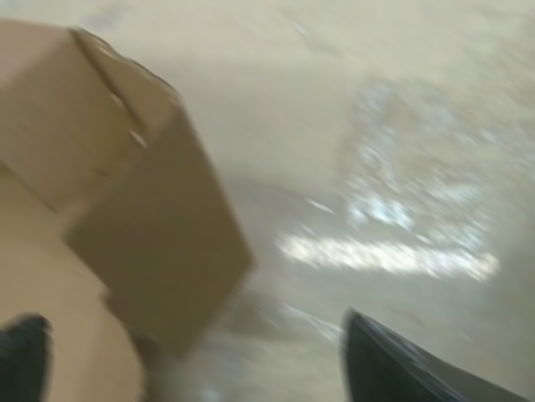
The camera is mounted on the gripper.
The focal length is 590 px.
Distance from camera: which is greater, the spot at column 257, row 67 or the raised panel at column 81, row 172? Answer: spot at column 257, row 67
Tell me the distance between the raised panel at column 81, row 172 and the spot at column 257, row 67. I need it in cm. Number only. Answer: 16.7
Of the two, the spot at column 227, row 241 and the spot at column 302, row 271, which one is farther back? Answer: spot at column 302, row 271
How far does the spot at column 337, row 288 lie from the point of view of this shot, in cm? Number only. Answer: 30.0
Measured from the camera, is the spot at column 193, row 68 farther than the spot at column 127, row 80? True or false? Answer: True.
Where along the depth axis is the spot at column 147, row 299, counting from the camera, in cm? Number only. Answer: 20.5
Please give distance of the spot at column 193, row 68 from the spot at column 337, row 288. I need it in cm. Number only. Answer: 14.6
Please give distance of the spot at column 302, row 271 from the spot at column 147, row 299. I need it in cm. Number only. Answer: 11.6
